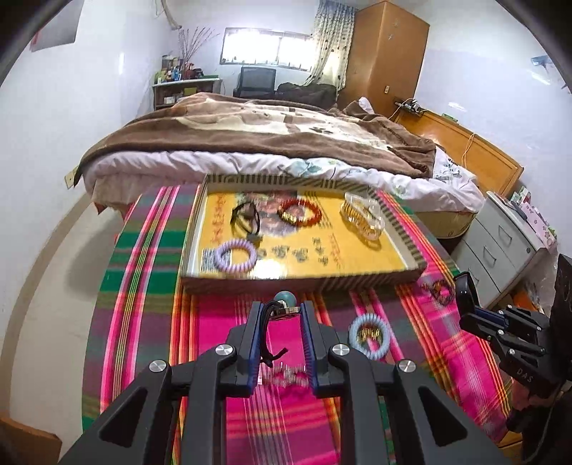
Give me the range from the camera to the point at 191,318. Report lengths in m. about 0.21 m
Which is at less depth: the point at 412,318 or the point at 395,249? the point at 412,318
Which has the larger depth value, the point at 261,436 or the point at 332,68? the point at 332,68
how far away is the point at 191,318 from the point at 412,318
Report lengths in m. about 0.27 m
Please tell me the depth of the point at 404,287 as seen from the camera. Report lengths in m. about 0.28 m
Taking depth into account, what's the distance between the point at 395,249 and the point at 261,436? Report lengths in m. about 0.33 m
For this image, determine the depth of the point at 304,100. Report lengths in m. about 1.98 m
For the log: distance between the point at 332,68 and the point at 304,100? Report lengths in m. about 0.72 m
